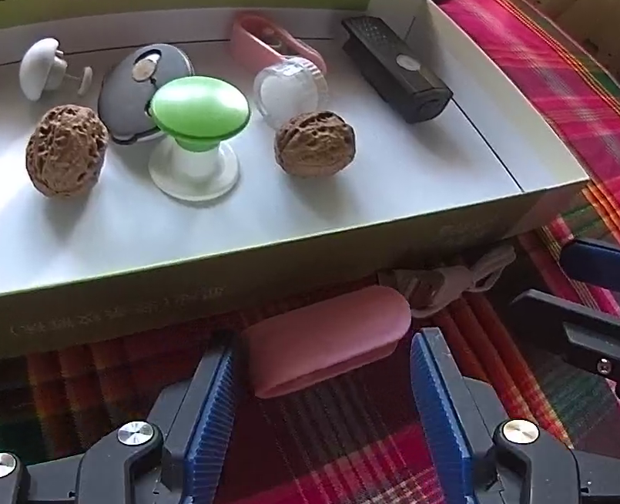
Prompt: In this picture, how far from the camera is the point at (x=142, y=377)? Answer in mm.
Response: 126

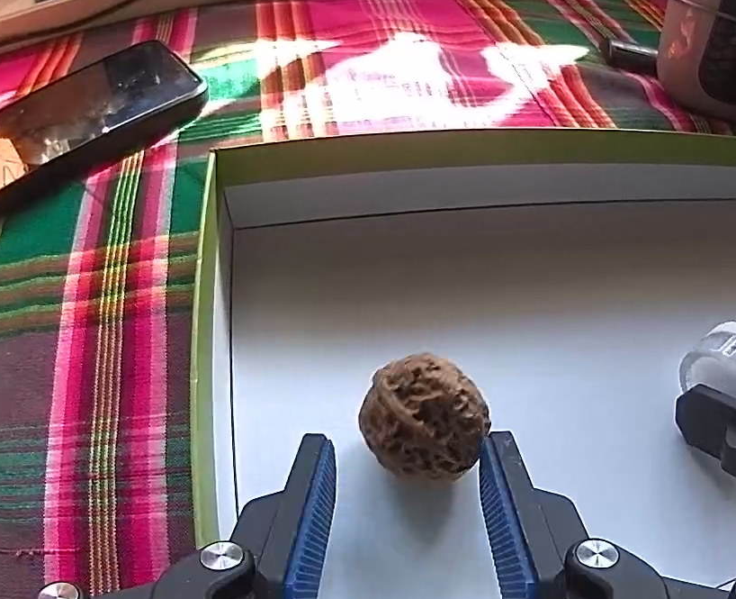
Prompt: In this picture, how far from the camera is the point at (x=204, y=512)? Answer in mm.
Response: 98

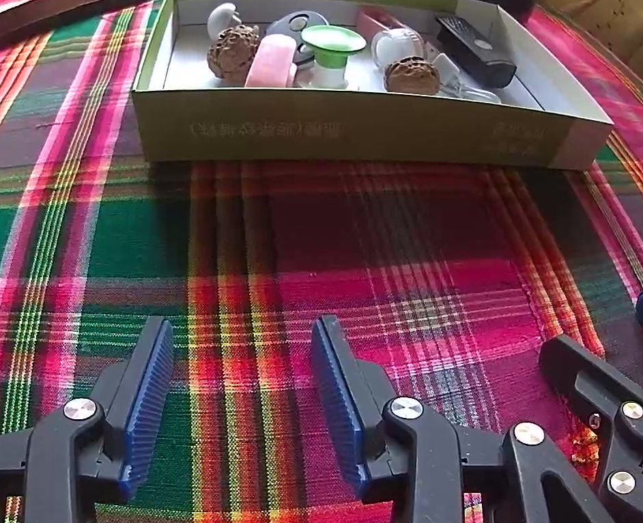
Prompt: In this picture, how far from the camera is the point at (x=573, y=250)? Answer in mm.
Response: 173

